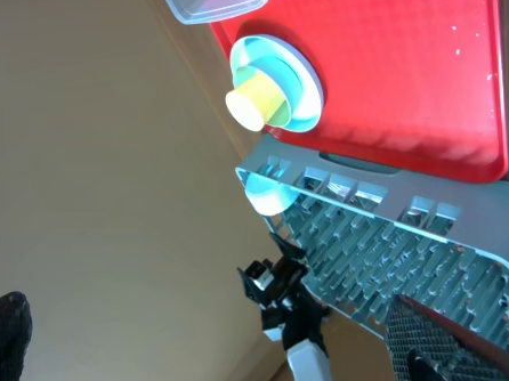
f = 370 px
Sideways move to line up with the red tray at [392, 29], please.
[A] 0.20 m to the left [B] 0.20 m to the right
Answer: [B]
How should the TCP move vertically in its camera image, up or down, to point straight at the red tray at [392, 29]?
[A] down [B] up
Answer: [B]
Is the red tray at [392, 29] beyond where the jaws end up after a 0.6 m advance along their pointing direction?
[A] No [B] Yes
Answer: [A]
